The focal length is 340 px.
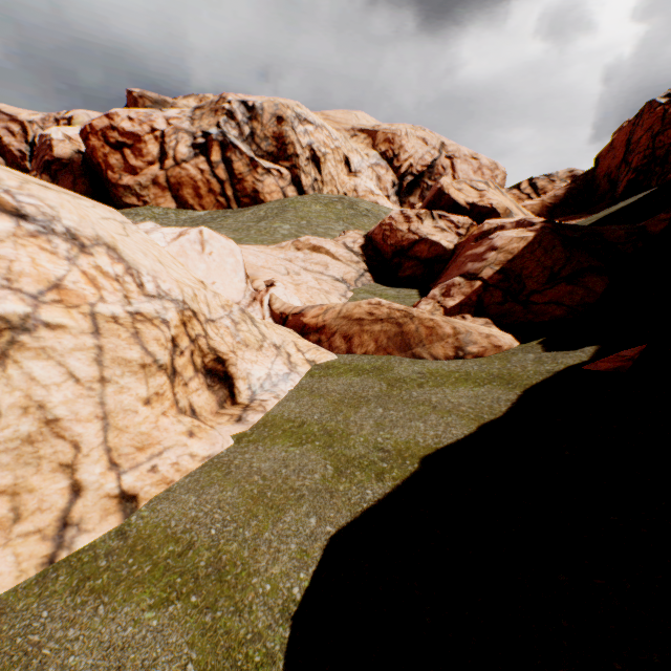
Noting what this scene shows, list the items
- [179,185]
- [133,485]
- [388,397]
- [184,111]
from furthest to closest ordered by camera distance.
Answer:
[184,111] > [179,185] > [388,397] > [133,485]

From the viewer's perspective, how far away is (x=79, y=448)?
201 inches

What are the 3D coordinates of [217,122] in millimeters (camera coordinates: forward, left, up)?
(40969, 14403, 26054)

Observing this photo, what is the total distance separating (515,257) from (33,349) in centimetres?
1436

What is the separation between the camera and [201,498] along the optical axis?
17.8 ft

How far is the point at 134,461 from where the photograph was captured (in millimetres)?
5625

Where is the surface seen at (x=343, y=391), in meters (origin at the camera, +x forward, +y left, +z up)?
(8.34, -0.20, -1.39)

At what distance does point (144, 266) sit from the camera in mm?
6652

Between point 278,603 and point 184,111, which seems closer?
point 278,603

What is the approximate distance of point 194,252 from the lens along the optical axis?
12227mm

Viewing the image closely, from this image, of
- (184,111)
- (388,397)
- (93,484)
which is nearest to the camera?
(93,484)

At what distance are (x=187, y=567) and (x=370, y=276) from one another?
17.9 m

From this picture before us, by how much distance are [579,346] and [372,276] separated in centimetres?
1346

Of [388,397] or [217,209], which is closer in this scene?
[388,397]

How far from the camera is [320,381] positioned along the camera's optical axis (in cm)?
901

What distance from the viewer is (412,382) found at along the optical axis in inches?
327

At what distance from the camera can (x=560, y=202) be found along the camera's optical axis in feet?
117

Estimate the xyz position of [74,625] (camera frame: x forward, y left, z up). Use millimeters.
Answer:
(3840, 2982, -3318)

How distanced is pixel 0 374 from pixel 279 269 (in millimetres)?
13465

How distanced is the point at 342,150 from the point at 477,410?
182ft

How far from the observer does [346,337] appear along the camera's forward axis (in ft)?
35.5

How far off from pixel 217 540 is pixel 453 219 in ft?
67.0
